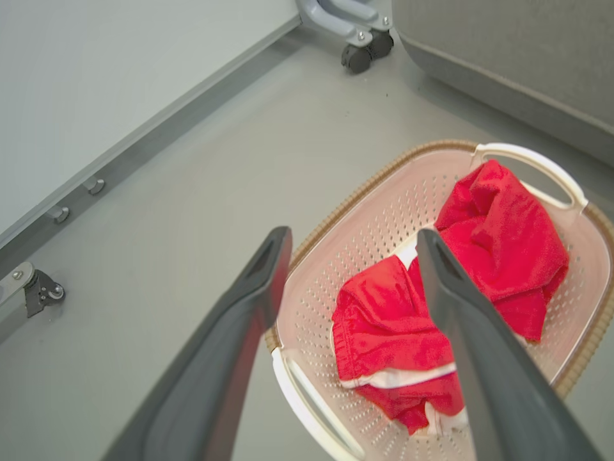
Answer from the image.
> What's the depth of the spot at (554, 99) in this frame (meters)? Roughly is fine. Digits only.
0.34
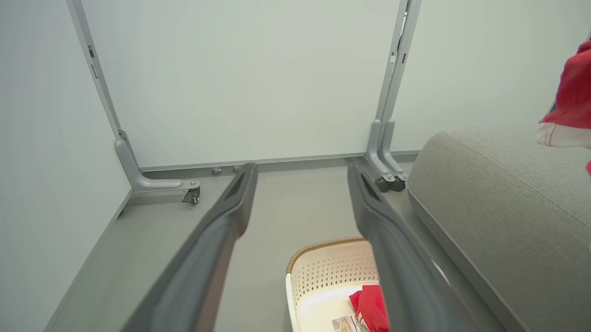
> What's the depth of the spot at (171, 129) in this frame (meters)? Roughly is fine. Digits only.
0.81
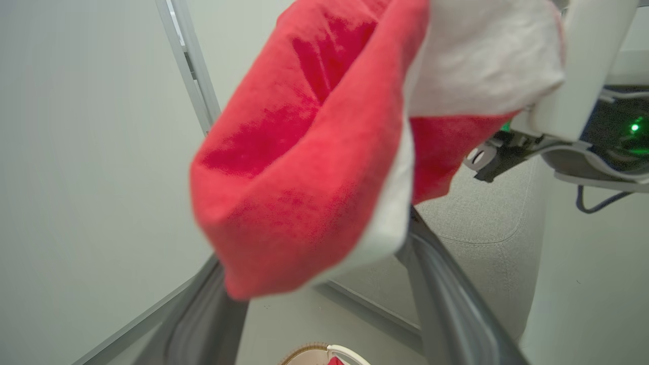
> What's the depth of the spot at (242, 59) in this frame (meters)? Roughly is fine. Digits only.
0.87
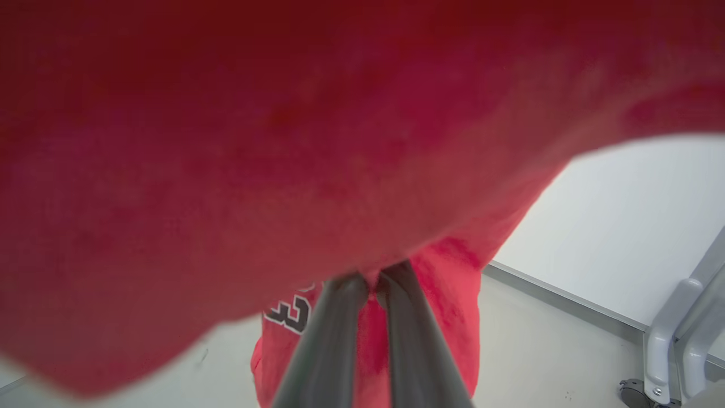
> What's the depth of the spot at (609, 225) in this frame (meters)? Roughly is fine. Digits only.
0.64
